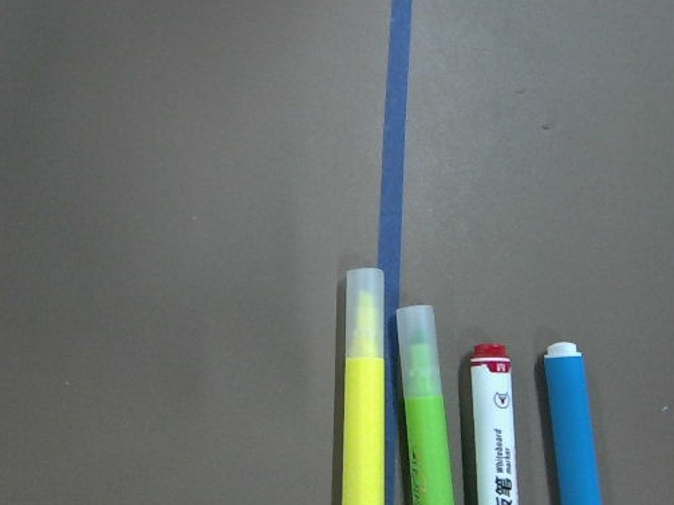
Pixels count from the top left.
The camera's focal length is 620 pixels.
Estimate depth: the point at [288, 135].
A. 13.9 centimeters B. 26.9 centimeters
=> B
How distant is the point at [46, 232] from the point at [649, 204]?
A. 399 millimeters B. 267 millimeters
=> B
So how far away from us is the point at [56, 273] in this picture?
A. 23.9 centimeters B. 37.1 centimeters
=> A
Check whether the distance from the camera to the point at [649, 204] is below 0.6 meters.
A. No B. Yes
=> B
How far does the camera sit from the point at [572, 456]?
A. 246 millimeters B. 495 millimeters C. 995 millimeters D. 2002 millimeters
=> A
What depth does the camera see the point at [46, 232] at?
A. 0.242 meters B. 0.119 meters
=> A
